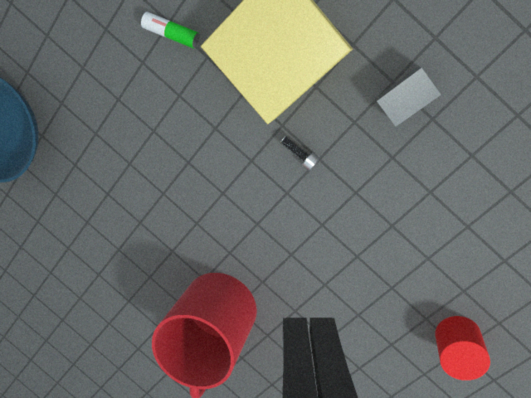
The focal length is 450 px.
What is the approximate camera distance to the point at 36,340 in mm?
571

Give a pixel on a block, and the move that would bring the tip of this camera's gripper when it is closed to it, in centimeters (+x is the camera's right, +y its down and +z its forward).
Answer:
(407,96), offset (9.8, -11.0, 23.4)

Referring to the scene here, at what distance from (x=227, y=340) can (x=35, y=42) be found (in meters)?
0.338

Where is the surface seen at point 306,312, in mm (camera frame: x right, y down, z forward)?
(43, 116, 464)

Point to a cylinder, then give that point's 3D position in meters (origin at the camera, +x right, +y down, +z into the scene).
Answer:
(461, 348), at (0.170, 0.130, 0.393)

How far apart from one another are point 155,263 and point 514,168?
357 millimetres

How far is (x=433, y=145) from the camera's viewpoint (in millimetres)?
383

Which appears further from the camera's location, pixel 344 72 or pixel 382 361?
pixel 382 361

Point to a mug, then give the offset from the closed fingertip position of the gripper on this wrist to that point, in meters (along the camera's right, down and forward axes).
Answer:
(199, 342), offset (-0.080, 0.121, 0.367)

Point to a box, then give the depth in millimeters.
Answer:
(275, 51), 356 millimeters

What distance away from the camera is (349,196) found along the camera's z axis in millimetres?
415

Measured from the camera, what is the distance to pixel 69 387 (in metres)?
0.583

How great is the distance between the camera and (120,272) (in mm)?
505

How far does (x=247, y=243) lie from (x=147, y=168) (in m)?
0.126

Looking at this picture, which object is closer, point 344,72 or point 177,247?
point 344,72

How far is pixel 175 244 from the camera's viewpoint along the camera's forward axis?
0.476 metres

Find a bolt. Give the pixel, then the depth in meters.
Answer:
(300, 154), 0.402 meters

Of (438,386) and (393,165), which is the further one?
(438,386)

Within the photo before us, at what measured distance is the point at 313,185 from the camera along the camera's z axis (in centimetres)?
41.9

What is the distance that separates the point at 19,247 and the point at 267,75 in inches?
14.40

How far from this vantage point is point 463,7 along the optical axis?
34.6cm

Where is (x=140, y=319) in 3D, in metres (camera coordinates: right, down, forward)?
(-0.144, 0.138, 0.520)

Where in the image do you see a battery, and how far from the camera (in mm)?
[170,30], 390 mm
